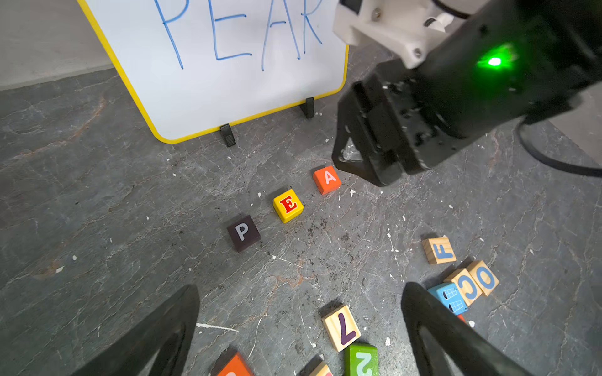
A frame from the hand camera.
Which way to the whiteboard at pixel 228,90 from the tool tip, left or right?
left
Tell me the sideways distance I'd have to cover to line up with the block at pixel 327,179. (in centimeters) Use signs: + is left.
-3.7
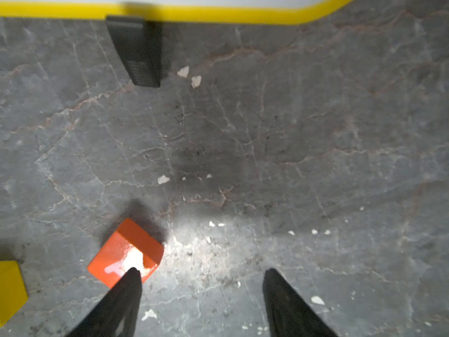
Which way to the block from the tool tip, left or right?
left
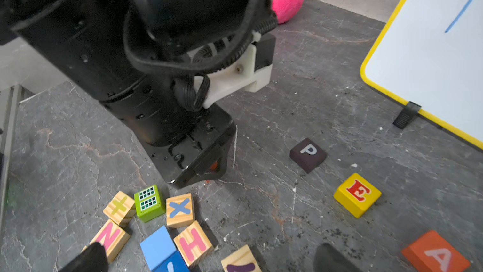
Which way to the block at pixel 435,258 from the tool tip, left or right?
right
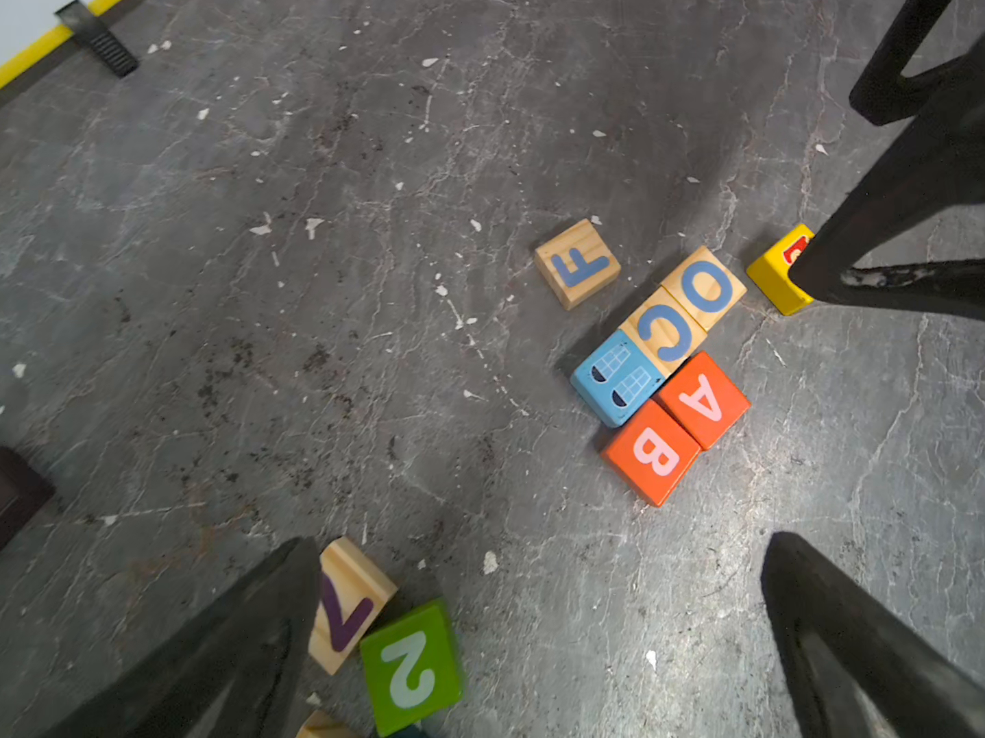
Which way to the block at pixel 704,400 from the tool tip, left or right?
right
